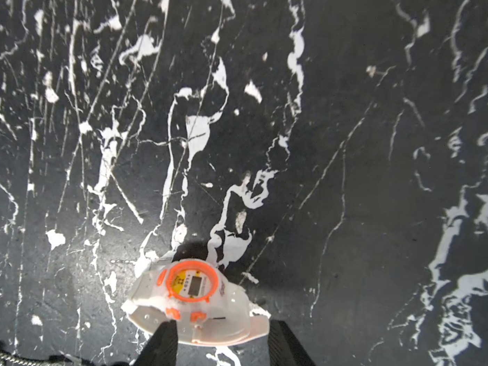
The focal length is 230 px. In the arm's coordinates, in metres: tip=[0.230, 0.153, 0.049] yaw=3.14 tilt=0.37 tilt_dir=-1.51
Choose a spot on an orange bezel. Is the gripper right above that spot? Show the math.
Orange bezel: at (192, 295)
Going straight down, the gripper lands at: (227, 308)
Error right in the image ≈ -0.017 m
Error up in the image ≈ 0.007 m
Image right, in the arm's axes = (cos(yaw), sin(yaw)) = (cos(3.14), sin(3.14)) = (-1.000, 0.002)
Image up, in the arm's axes = (-sin(yaw), cos(yaw)) = (-0.002, -1.000)
Move = error right × image right + error up × image up = -0.017 × (-1.000, 0.002) + 0.007 × (-0.002, -1.000) = (0.017, -0.007) m
New position = tip + move = (0.230, 0.153) + (0.017, -0.007) = (0.247, 0.146) m
Length of the move = √(0.017² + (-0.007)²) = 0.018 m
Lined up (within 0.02 m)? 0.018 < 0.02, so yes
